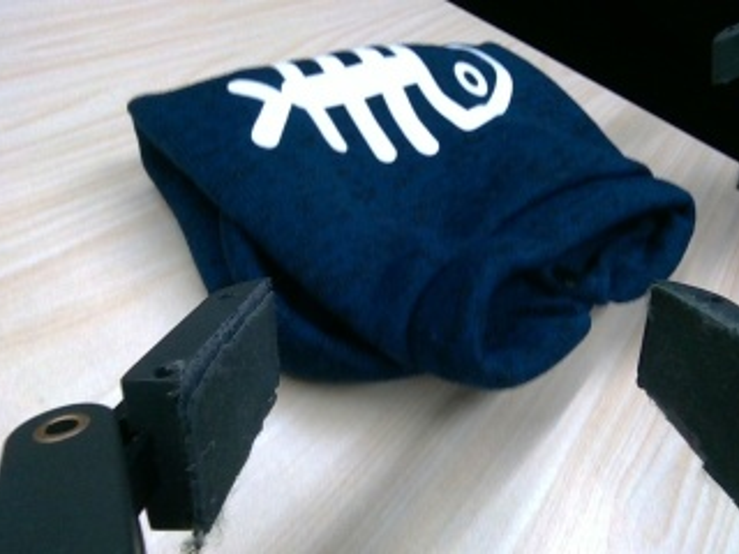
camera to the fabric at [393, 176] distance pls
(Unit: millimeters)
200 mm

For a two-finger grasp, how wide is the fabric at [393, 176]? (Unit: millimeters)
217 mm

